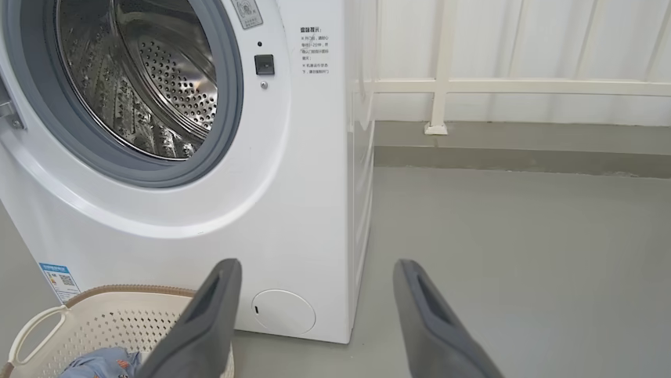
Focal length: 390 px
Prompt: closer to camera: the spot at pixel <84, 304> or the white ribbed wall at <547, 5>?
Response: In the depth comparison of the spot at pixel <84, 304> and the white ribbed wall at <547, 5>, the closer one is the spot at pixel <84, 304>.

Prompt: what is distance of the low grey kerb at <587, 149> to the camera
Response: Measured from the camera, the low grey kerb at <587, 149> is 112.5 cm away.

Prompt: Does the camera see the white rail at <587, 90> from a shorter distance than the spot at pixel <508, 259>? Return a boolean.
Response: false

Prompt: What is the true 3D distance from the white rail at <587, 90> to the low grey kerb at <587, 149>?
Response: From the white rail at <587, 90> to the low grey kerb at <587, 149> it is 16.0 cm.

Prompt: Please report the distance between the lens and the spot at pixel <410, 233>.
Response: The estimated depth of the spot at pixel <410, 233> from the camera is 90.0 cm.

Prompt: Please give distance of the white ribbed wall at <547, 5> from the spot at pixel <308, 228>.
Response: Measured in 3D, the distance from the white ribbed wall at <547, 5> to the spot at pixel <308, 228> is 98.8 cm.

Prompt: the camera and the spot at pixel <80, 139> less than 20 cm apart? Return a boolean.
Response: false

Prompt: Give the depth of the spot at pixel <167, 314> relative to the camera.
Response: The camera sees the spot at pixel <167, 314> at a depth of 58.1 cm.

